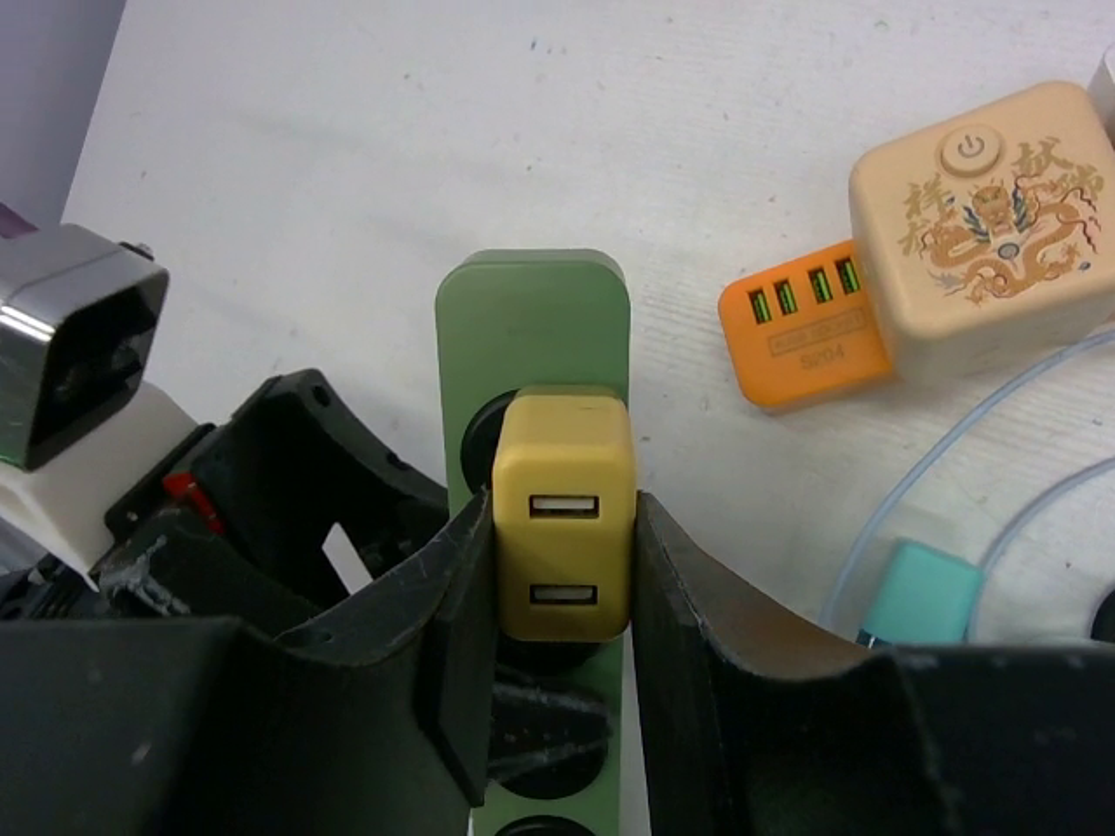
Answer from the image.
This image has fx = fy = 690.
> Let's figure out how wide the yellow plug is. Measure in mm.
Roughly 26 millimetres
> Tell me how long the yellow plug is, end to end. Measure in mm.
Roughly 53 millimetres
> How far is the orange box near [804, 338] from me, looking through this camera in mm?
Roughly 240 millimetres
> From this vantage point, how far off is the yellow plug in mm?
Roughly 126 millimetres
